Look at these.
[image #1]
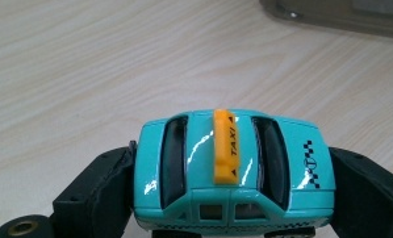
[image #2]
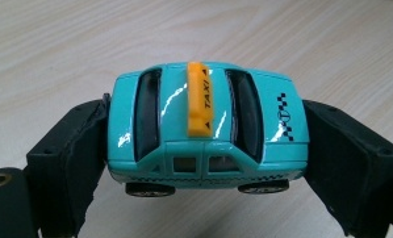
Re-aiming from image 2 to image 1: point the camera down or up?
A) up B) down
A
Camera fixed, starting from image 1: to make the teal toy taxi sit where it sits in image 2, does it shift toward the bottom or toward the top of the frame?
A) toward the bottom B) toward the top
B
